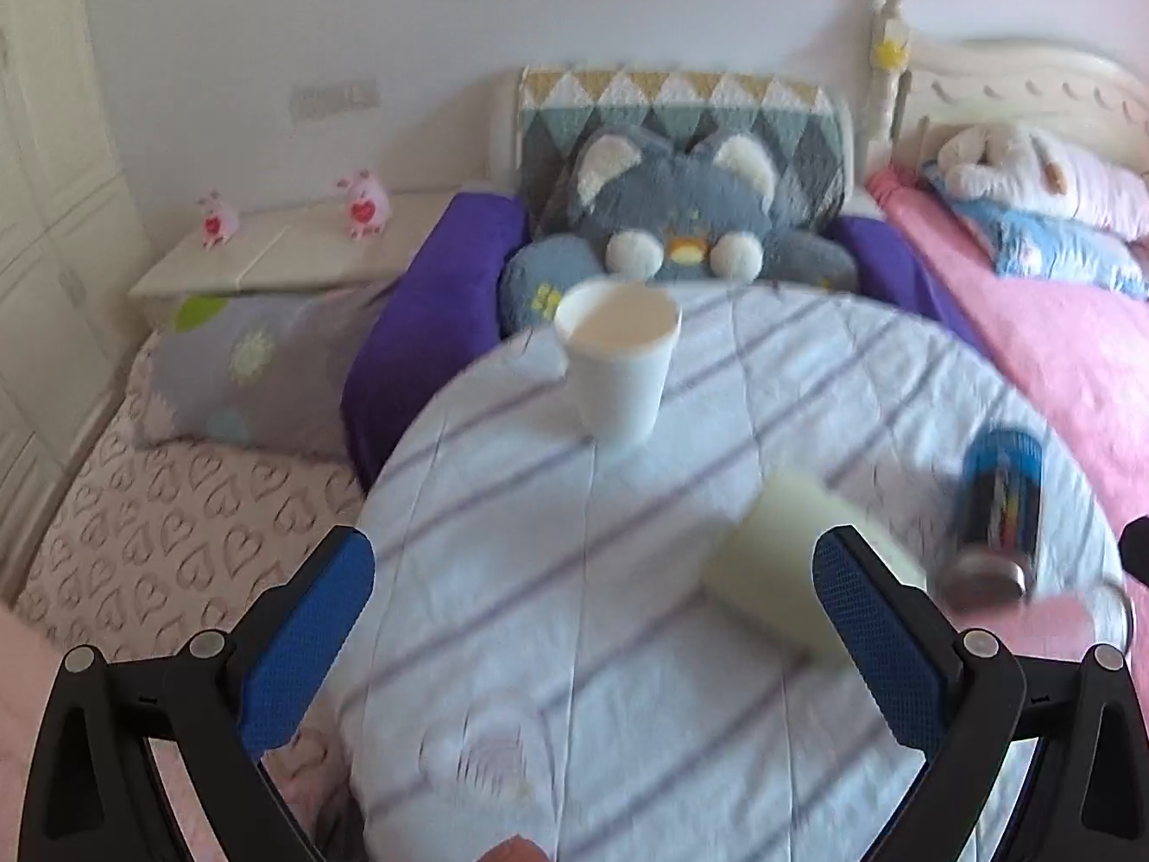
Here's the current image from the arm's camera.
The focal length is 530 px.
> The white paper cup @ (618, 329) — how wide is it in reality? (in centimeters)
Best guess: 6.0 centimeters.
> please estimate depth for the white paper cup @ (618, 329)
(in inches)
It's 13.1 inches away.
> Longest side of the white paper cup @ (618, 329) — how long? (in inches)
4.0 inches end to end.
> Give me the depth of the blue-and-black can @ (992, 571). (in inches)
Approximately 8.4 inches.
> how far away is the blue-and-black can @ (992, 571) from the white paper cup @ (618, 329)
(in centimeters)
26.9 centimeters or so.
